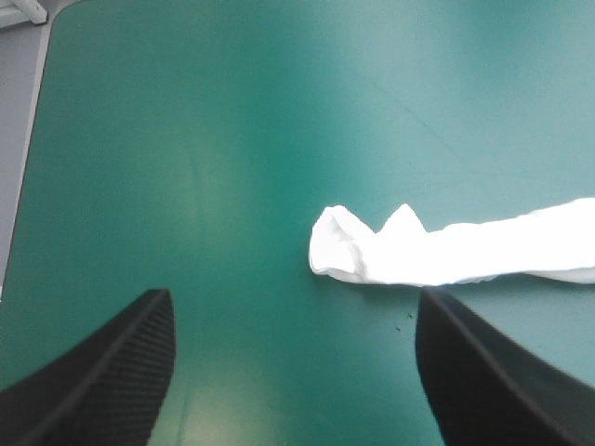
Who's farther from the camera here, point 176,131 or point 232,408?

Point 176,131 is farther.

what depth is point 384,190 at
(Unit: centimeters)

It's about 39.0cm away.

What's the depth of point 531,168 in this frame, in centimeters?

37.0cm, roughly.

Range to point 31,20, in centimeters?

About 186.3cm.

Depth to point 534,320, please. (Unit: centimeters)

32.8cm.

